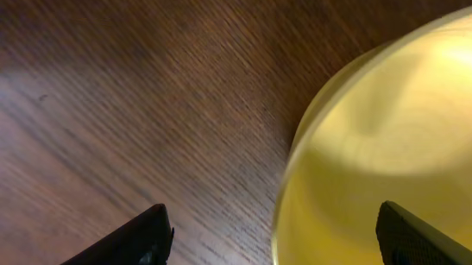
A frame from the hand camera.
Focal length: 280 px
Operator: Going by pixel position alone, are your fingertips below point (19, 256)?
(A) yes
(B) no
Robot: (B) no
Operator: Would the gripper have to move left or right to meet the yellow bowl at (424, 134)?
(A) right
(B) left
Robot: (A) right
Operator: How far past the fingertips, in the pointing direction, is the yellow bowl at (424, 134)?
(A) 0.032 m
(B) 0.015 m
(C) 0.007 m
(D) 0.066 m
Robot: (A) 0.032 m
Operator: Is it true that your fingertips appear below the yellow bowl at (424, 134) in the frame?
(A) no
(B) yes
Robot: (B) yes
